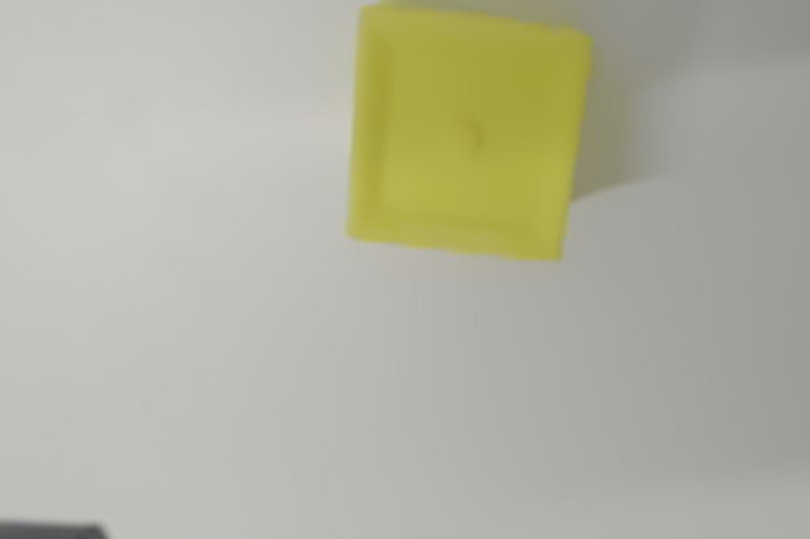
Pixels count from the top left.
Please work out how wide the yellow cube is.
approximately 5.2 centimeters

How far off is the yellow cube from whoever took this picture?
approximately 22.5 centimeters

